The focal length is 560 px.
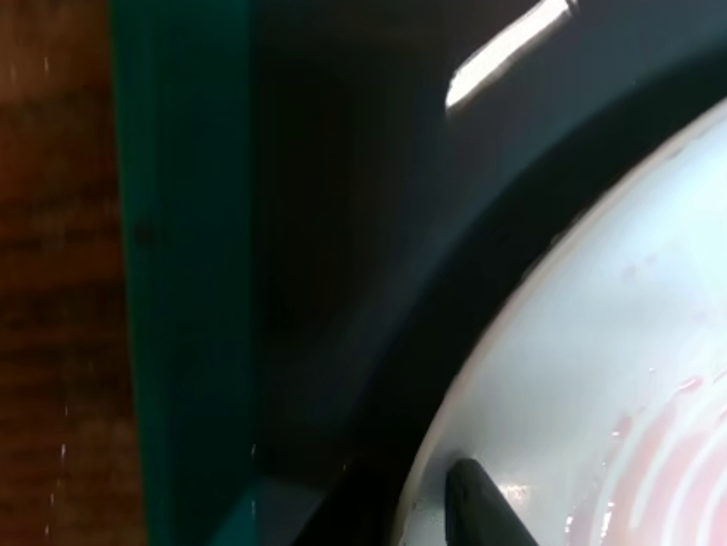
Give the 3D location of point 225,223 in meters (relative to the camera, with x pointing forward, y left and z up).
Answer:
(0.089, 0.021, 0.008)

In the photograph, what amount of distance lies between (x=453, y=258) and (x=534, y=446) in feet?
0.123

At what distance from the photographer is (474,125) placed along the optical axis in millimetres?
85

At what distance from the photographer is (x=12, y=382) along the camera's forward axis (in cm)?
9.7

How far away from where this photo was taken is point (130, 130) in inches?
3.40

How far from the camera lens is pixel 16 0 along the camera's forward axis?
82mm

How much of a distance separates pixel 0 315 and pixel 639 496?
0.115 metres

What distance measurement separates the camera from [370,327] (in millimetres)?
93

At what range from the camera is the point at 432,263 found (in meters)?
0.090

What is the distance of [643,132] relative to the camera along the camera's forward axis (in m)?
0.084

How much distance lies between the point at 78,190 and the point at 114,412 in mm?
37

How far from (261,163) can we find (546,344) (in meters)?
0.054

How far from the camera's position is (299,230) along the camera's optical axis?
0.089 m

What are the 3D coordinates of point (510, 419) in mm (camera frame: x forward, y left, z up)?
(95, -26, -25)

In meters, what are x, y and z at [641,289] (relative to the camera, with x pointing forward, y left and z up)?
(0.089, -0.046, -0.003)

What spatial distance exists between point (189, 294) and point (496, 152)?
0.053m

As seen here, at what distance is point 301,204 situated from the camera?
0.290ft

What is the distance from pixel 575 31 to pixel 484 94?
0.016 m
